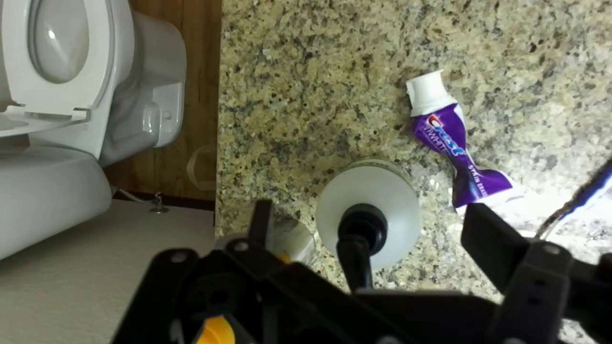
Between the spot at pixel (x=546, y=295) and the purple toothpaste tube located at (x=447, y=134), the distance is 0.216 meters.
The distance between the lens and the spot at pixel (x=43, y=112) is 0.925 meters.
Of the spot at pixel (x=161, y=209) and the purple toothpaste tube located at (x=447, y=134), the one sitting further away is the spot at pixel (x=161, y=209).
In this image, the depth of the spot at pixel (x=506, y=258) is roughly 0.127 meters.
The spot at pixel (x=243, y=91) and the spot at pixel (x=161, y=209) are 0.947 meters apart.
Judging by eye, the spot at pixel (x=546, y=295) is 0.086 meters from the camera.
